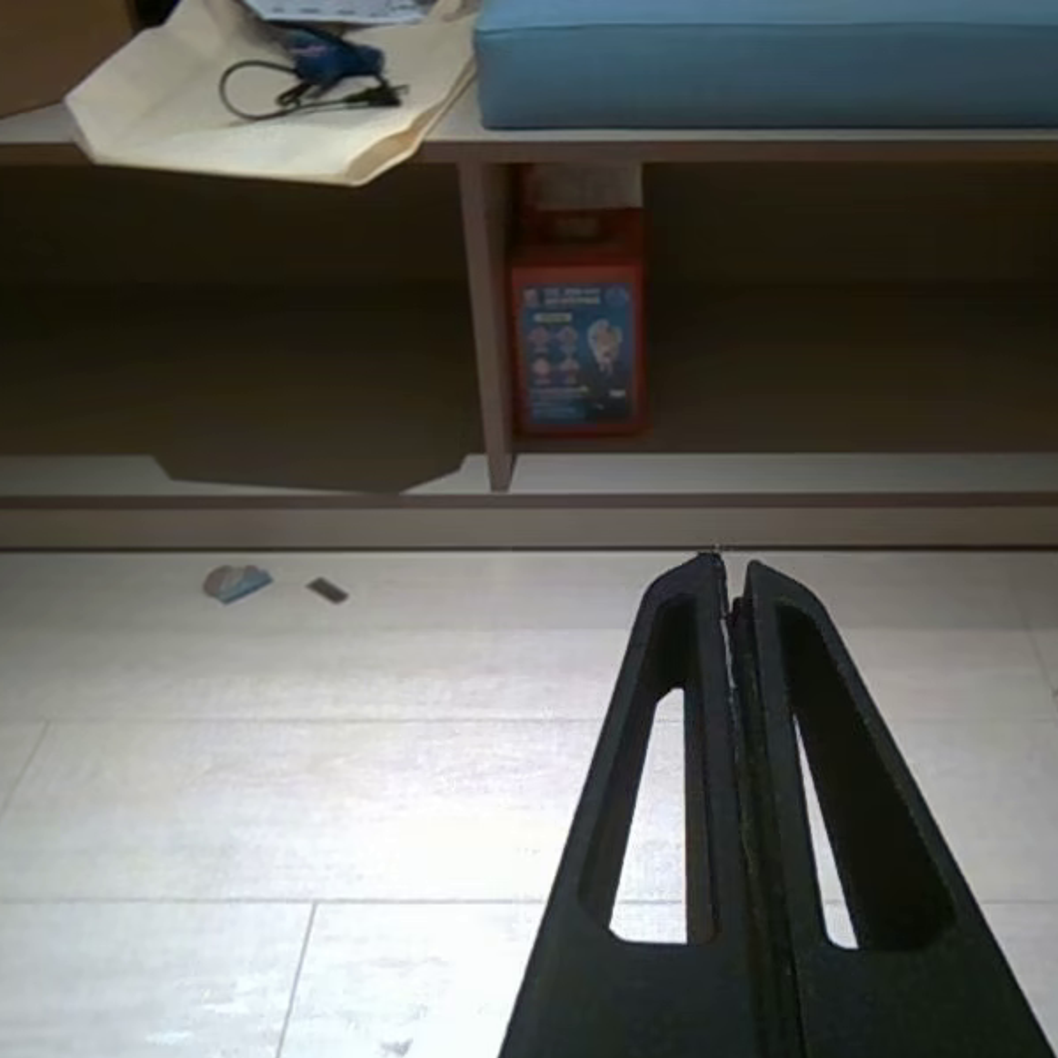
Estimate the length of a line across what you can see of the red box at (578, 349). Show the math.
Real span: about 19.8 cm
Opposite edges: (577, 243), (580, 436)
Span in pixels = sqrt((580 - 577)^2 + (436 - 243)^2) = 193 px
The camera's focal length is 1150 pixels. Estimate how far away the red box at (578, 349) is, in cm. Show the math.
Depth = focal length * real span / span in pixels = 1150 * 19.8 / 193 = 118.0 cm
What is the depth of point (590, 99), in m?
0.948
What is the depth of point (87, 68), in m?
1.031
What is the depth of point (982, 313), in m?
1.458
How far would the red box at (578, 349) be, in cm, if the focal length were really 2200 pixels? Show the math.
Depth = focal length * real span / span in pixels = 2200 * 19.8 / 193 = 225.7 cm
